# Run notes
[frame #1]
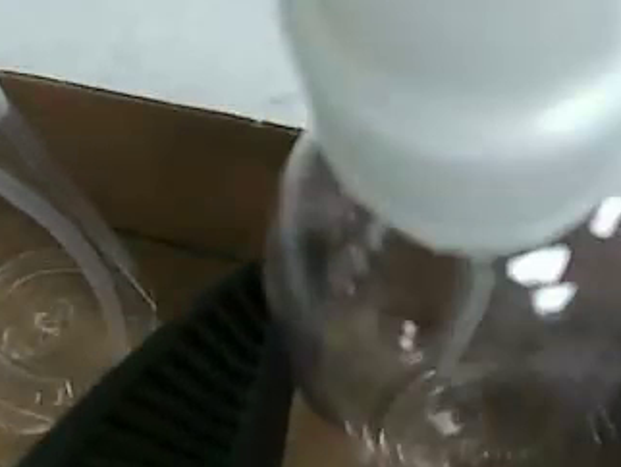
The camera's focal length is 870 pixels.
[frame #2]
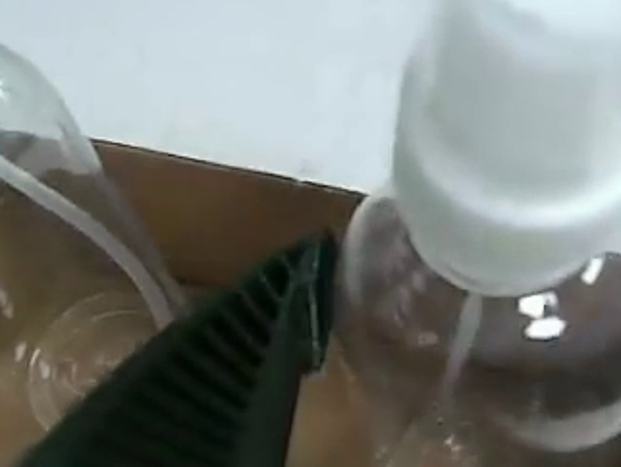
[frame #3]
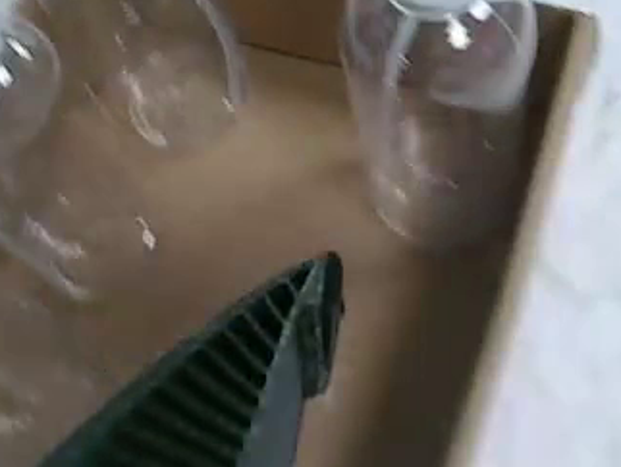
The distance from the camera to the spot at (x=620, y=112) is ten inches.
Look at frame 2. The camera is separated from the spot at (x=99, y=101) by ten inches.
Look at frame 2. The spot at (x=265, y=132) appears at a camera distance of ten inches.
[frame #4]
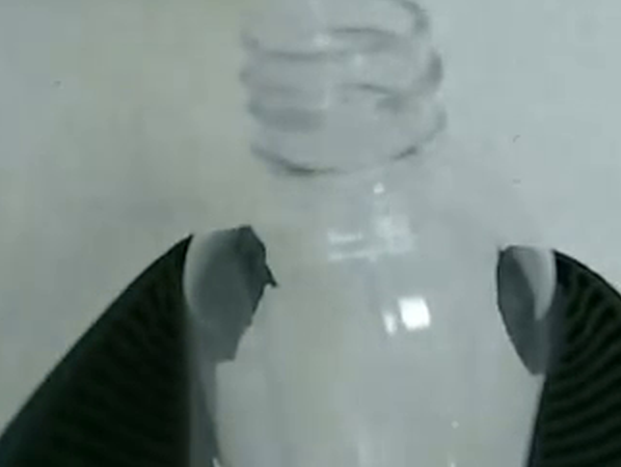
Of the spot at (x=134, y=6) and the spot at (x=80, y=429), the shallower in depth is the spot at (x=80, y=429).
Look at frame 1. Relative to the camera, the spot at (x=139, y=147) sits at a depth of six inches.
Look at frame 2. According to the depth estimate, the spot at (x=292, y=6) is eleven inches from the camera.
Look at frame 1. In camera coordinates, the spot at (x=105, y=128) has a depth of six inches.
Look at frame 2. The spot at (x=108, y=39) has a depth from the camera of eleven inches.
